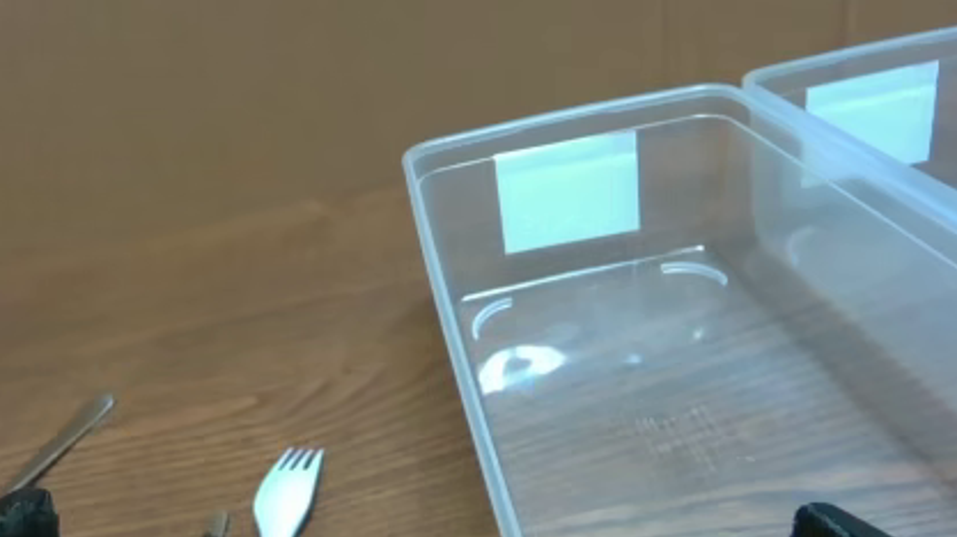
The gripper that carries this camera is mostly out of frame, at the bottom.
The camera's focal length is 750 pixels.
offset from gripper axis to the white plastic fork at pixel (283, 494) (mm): left by 62, down by 162
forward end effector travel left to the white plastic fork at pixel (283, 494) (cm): 18
